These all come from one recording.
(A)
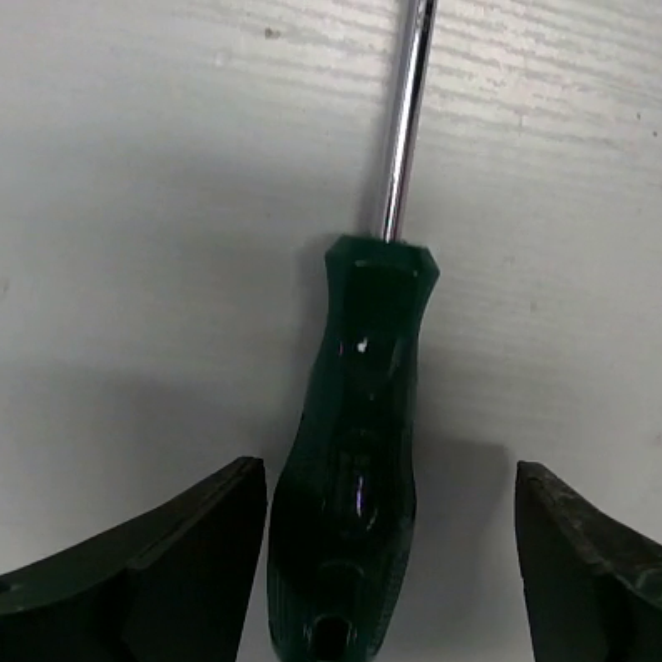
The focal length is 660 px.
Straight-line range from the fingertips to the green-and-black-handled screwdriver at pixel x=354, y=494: 23 mm.
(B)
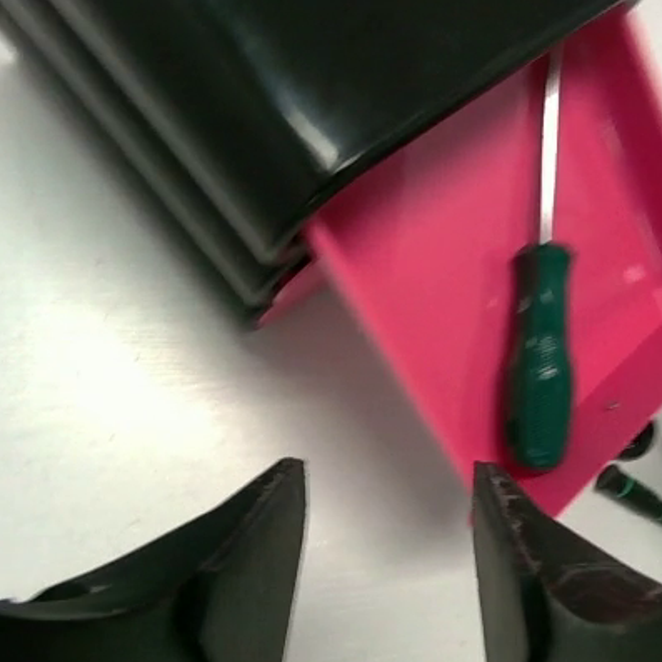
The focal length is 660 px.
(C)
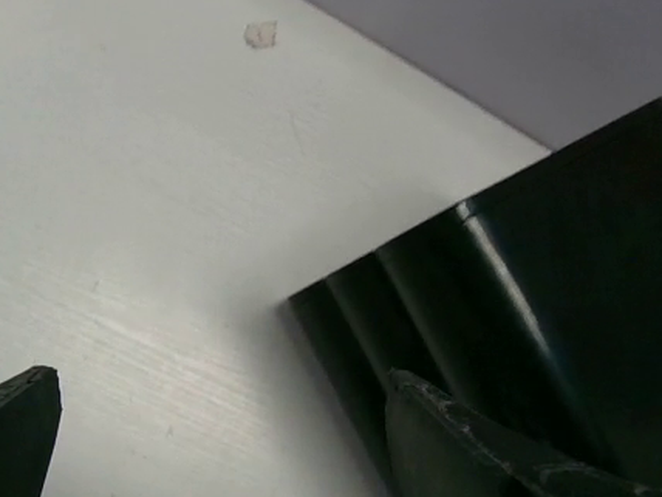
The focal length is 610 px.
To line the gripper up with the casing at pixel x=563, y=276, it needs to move 149 mm to the right.
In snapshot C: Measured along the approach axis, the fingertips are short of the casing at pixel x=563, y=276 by 104 mm.
